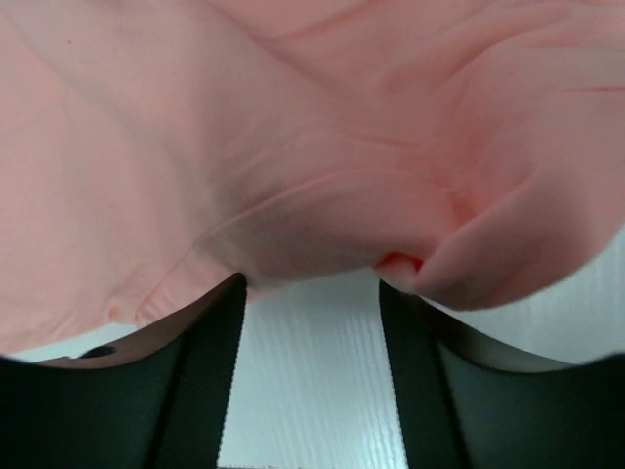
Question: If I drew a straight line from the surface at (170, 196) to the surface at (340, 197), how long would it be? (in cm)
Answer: About 6.9 centimeters, straight-line.

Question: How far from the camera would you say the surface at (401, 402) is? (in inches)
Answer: I'd estimate 4.4 inches.

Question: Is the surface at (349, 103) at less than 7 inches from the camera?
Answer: Yep

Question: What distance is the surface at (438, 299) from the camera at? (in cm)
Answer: It's 14.2 centimeters away.

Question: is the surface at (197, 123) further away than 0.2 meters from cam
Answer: Nope

